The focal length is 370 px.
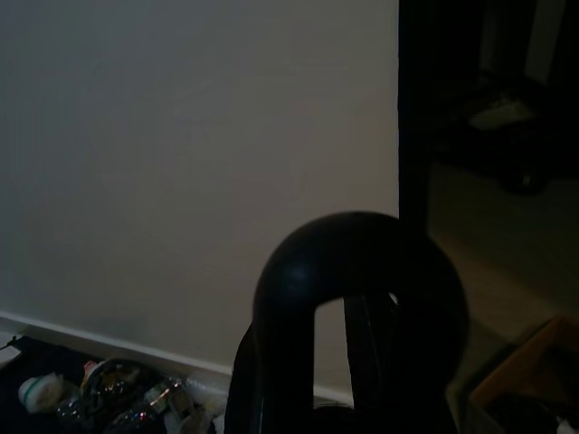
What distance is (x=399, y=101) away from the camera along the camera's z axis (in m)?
0.35

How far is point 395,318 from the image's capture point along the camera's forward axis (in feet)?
0.21

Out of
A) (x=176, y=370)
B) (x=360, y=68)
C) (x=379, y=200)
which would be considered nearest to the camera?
(x=360, y=68)

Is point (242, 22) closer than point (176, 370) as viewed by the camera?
Yes

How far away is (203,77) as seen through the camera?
15.78 inches

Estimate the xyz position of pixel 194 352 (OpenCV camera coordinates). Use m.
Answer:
(-0.190, 0.284, 0.750)

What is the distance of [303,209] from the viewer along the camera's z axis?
45.7 centimetres

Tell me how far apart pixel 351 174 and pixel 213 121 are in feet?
0.56

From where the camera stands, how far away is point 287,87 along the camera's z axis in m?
0.38

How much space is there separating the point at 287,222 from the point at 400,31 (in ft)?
0.83

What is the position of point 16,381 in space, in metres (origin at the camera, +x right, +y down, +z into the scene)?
(-0.655, 0.407, 0.889)

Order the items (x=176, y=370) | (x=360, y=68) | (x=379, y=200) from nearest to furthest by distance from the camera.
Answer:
(x=360, y=68)
(x=379, y=200)
(x=176, y=370)

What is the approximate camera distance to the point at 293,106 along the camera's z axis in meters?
0.39

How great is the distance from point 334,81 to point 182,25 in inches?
6.56

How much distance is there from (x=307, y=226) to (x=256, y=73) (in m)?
0.35

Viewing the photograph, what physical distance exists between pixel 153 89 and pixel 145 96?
1.7 centimetres

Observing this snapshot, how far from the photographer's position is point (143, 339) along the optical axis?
2.626 feet

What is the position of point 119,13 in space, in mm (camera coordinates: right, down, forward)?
(-180, -214, 393)

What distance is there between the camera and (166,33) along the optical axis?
38.5cm

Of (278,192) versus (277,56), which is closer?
(277,56)

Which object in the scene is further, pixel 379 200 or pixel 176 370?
pixel 176 370

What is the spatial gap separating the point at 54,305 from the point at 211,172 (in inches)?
25.67

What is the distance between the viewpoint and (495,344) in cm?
77.9
